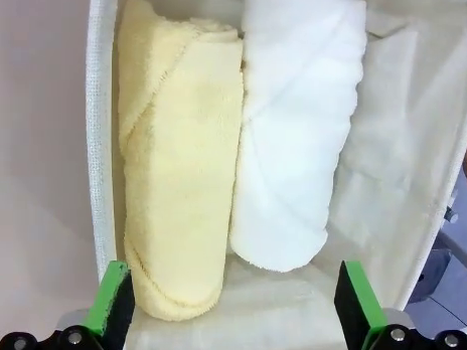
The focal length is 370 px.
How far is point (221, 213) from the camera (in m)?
0.241
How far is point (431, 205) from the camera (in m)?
0.242
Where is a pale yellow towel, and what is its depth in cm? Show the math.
Pixel: (174, 196)
Endpoints: (122, 160), (236, 159)
Size in the image = √((236 - 122)² + (160 - 159)²) = 114 px
Physical size ≈ 7.2 cm
Distance = focal length · physical size / size in the image = 370 · 7.2 / 114 = 23.4 cm
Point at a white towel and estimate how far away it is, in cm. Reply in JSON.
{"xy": [295, 116], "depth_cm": 21.3}
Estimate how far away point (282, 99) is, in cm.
20.4
